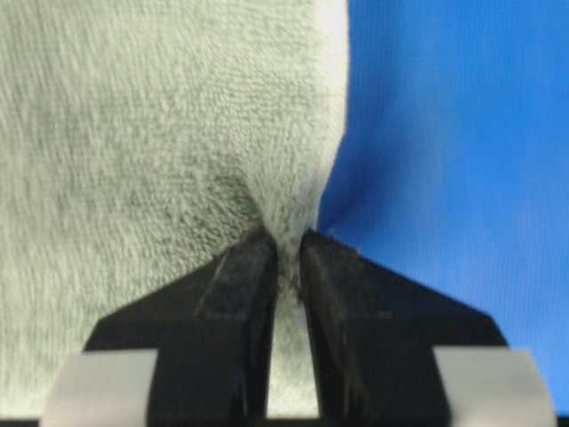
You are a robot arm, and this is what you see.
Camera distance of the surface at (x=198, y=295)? 10.0 centimetres.
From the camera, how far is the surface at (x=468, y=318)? 8.8 centimetres.
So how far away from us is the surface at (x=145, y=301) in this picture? 9.7 centimetres.
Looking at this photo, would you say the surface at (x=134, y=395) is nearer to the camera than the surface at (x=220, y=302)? Yep.
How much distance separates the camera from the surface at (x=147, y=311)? 9.2 centimetres.
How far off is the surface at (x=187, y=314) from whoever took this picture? 9.1 centimetres.
